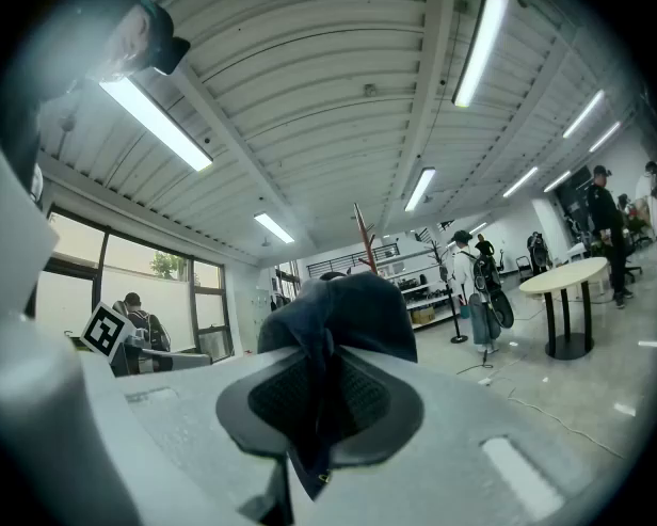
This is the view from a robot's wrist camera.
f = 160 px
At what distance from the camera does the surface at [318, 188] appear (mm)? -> Estimated at 2426 mm.
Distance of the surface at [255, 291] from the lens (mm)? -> That's 3602 mm.
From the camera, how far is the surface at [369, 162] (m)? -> Depth: 2.087 m.
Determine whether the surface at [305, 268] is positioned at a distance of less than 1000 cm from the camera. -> Yes.
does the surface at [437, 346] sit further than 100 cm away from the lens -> Yes.
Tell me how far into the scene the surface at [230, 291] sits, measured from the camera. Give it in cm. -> 346.6 cm, roughly.
